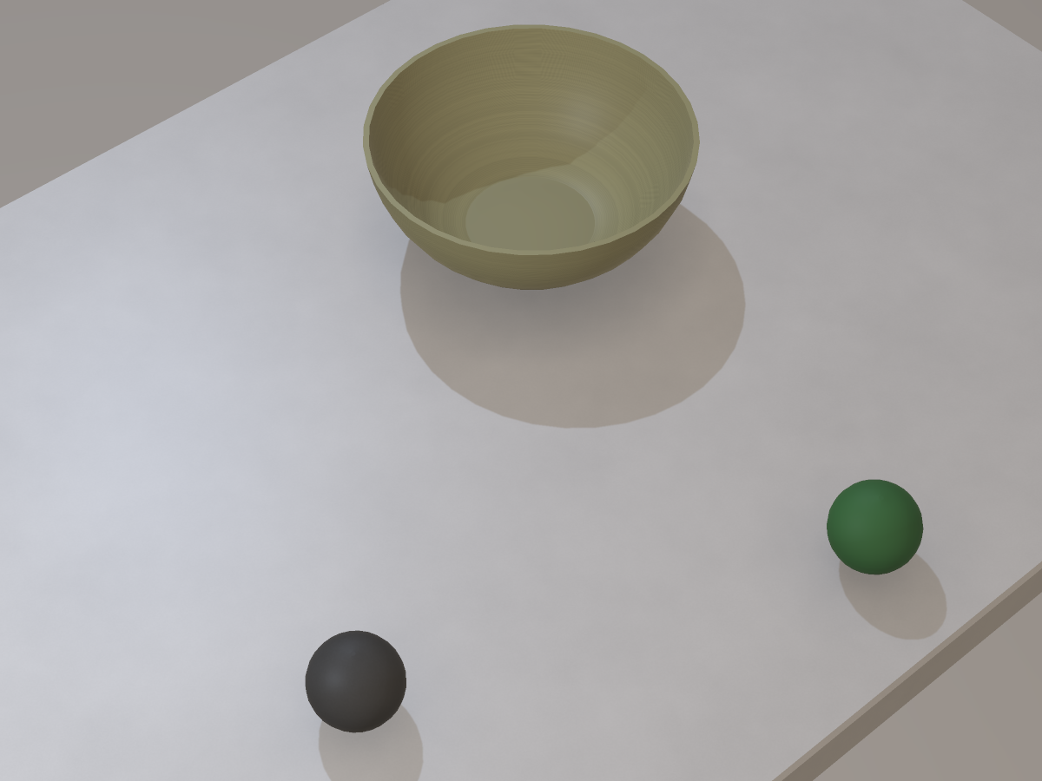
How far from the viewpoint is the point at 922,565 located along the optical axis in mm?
957

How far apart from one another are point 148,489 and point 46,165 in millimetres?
1260

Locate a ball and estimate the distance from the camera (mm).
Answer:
(355, 681), 869 mm

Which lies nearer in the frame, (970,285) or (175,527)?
(175,527)

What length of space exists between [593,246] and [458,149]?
14.6 cm

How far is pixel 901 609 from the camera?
0.941 metres

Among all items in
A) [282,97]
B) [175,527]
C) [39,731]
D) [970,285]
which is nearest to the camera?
[39,731]

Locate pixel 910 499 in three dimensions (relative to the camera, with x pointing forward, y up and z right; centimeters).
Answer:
(93.4, -4.8, 17.3)

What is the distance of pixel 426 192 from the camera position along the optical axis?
3.578 ft

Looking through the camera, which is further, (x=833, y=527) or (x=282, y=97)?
(x=282, y=97)

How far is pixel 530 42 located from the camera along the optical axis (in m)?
1.102

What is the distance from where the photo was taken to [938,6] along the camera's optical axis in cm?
121.2

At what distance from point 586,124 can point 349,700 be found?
0.378 meters

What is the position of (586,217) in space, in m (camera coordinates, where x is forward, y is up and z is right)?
(1.094, 0.090, 0.034)

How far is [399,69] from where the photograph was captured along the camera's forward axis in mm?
1075

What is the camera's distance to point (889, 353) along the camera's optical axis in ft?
3.411

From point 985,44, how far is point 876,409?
0.931 ft

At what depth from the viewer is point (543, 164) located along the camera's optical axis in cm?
111.7
